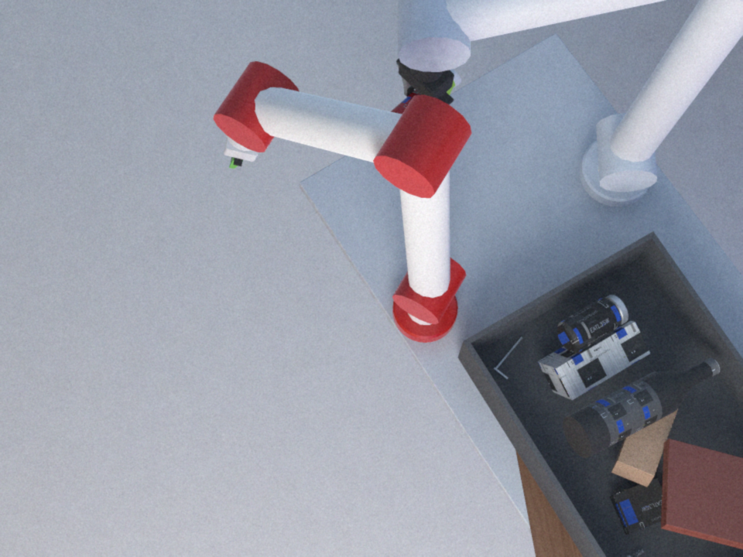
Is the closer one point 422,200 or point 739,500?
point 422,200

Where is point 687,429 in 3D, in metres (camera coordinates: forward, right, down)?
(2.103, 0.567, 0.271)

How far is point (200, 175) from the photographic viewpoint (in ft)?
10.309

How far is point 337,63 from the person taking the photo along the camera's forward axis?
3246 millimetres

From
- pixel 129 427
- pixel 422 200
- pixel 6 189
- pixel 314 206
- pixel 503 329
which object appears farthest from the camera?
pixel 6 189

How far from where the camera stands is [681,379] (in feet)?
6.565

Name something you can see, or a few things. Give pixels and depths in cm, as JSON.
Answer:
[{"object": "box", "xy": [594, 361], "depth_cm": 204.1}, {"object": "hex key", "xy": [505, 357], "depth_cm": 213.5}]

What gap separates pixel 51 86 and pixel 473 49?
1.167 m

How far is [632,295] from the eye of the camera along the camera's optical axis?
2179 mm

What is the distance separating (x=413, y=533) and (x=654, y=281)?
1.012 meters

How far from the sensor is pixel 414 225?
1.680 m

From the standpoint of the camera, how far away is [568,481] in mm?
2074

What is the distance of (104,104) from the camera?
10.510 feet

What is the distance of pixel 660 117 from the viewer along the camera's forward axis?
1.928m

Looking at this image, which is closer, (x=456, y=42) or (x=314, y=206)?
(x=456, y=42)

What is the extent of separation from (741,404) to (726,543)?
0.922 feet

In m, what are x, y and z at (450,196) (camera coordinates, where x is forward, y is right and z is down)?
(2.238, 0.151, -0.156)

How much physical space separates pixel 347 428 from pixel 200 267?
57.5cm
